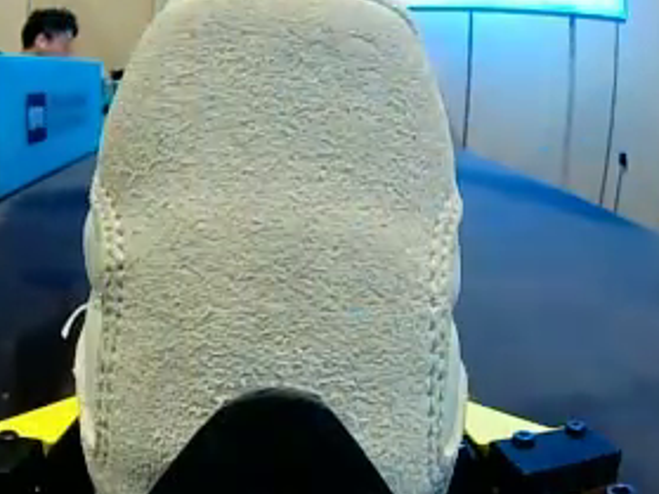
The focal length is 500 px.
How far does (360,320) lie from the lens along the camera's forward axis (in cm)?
8.2

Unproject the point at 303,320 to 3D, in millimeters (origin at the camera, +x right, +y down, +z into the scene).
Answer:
(-4, 12, 80)

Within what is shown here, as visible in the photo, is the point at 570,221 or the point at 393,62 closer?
the point at 393,62

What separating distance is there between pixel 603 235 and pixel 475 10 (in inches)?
58.32

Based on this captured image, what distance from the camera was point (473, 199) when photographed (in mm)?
516

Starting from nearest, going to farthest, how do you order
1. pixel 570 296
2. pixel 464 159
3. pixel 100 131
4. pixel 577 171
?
pixel 570 296 → pixel 100 131 → pixel 464 159 → pixel 577 171

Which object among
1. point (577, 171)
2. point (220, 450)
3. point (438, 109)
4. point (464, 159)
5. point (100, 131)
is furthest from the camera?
point (577, 171)

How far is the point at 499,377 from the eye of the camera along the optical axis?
0.644 ft

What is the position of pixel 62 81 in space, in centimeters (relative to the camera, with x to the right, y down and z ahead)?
(-32.9, -20.4, 53.2)

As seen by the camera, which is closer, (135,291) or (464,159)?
(135,291)

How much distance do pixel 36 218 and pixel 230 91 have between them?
351 mm

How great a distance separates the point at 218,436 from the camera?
7.0cm

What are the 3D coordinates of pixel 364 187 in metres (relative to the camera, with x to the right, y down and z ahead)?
(0.006, -0.010, 0.085)

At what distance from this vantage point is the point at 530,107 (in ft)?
6.94

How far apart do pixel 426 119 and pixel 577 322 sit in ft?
0.67

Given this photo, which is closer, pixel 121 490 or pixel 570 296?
pixel 121 490

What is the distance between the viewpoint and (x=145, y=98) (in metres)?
0.08

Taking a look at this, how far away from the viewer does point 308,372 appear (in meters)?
0.08

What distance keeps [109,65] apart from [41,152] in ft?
7.22

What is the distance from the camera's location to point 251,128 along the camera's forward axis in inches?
3.22

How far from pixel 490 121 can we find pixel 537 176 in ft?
1.12

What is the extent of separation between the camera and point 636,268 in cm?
33.3

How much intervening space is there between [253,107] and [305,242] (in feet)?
0.08
